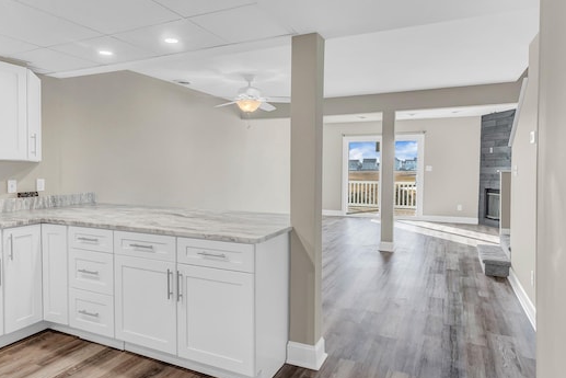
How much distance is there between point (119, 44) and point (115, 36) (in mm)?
160

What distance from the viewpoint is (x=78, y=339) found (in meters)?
2.76

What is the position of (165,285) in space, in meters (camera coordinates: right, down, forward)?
(-0.76, 0.63, 2.33)

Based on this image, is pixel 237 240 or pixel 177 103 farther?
pixel 177 103

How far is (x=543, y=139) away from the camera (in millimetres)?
1514

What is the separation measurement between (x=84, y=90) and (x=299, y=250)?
2904 mm

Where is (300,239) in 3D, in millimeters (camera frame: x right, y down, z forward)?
(117, 342, 2448)

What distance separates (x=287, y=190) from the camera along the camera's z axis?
26.7 ft

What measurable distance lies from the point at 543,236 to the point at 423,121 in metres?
7.77

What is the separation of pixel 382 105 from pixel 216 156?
2787 mm

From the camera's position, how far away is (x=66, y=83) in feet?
11.6

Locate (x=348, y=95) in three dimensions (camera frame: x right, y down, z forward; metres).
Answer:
(1.04, -1.48, 5.68)

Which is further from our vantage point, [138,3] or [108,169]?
[108,169]

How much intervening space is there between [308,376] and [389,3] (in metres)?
2.31

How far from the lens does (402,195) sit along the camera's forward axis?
944cm

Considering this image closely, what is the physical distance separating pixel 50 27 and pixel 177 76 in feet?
7.30

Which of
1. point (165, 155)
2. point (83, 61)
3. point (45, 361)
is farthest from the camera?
point (165, 155)

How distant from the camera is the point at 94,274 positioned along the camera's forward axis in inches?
102

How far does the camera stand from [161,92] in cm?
465

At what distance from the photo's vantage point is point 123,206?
3.52m

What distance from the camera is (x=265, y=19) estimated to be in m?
2.20

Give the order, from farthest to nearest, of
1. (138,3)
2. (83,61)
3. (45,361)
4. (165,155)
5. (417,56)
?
1. (165,155)
2. (417,56)
3. (83,61)
4. (45,361)
5. (138,3)

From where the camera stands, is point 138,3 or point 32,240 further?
point 32,240
